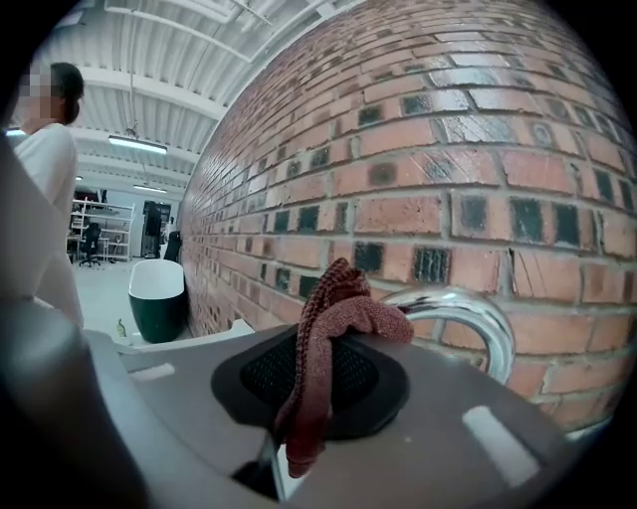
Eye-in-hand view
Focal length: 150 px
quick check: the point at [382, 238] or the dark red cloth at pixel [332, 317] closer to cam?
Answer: The dark red cloth at pixel [332, 317]
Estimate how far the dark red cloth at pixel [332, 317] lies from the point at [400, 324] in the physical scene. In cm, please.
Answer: About 5.0 cm
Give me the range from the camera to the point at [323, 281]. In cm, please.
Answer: About 9.2 cm
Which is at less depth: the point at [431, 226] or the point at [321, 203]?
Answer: The point at [431, 226]
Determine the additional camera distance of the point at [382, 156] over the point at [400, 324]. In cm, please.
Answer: About 9.7 cm
